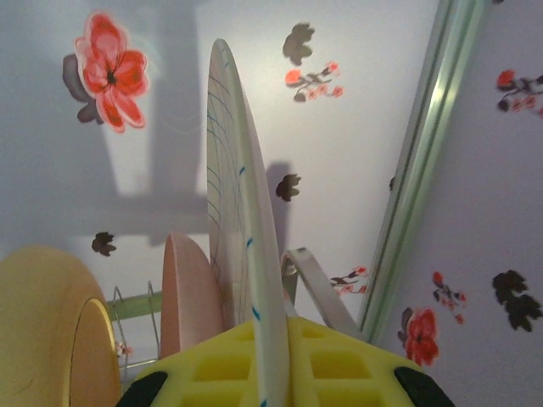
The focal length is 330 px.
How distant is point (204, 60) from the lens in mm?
355

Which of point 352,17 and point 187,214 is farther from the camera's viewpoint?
point 187,214

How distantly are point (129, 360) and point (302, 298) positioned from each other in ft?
1.097

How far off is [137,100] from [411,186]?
35.4 centimetres

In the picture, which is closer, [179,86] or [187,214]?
[179,86]

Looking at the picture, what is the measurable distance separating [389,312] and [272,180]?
1.030 ft

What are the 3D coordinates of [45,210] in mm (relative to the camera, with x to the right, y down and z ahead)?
(-295, 8, 423)

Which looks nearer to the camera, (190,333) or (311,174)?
(190,333)

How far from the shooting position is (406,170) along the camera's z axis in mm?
437

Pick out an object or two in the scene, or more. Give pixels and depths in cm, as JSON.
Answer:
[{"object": "metal corner post", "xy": [424, 170], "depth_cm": 42.2}]

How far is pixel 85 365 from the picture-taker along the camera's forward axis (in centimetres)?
20.1

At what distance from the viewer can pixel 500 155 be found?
324 mm

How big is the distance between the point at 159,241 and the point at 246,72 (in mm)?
260

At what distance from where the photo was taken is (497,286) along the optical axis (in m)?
0.335

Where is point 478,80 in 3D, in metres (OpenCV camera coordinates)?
(0.216, -0.131, 0.346)

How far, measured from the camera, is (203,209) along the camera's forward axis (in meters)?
0.450

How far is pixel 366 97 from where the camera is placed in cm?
39.8

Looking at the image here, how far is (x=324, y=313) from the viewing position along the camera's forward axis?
0.267 m
